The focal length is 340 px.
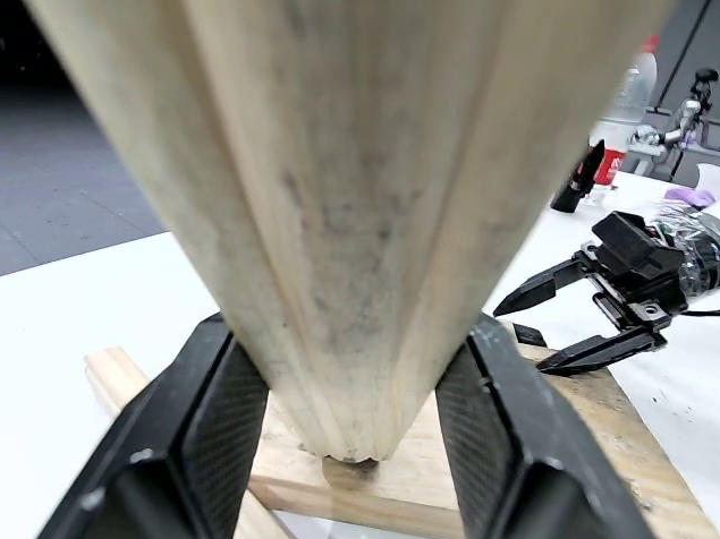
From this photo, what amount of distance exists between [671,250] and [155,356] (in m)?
0.362

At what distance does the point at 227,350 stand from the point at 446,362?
4.3 cm

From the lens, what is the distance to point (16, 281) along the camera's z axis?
297 millimetres

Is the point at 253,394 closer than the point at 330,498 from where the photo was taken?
Yes

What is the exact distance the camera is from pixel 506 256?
0.050 m

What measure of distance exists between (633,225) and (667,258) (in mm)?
29

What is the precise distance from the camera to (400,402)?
0.084 metres

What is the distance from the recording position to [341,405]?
8.3 cm

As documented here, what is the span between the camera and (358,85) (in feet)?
0.107

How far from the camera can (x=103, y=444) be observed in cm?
5.2

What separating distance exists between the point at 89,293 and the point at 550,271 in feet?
1.313

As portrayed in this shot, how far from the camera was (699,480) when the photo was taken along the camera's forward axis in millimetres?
221

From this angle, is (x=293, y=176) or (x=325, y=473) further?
(x=325, y=473)

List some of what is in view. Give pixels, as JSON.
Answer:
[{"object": "bottle", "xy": [624, 107]}]

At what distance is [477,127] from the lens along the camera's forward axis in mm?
36

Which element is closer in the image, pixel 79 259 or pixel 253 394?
pixel 253 394

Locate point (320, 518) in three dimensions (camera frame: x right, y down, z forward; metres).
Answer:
(-0.019, 0.119, 0.159)

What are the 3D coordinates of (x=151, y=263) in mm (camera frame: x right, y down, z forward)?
(-214, -6, 354)
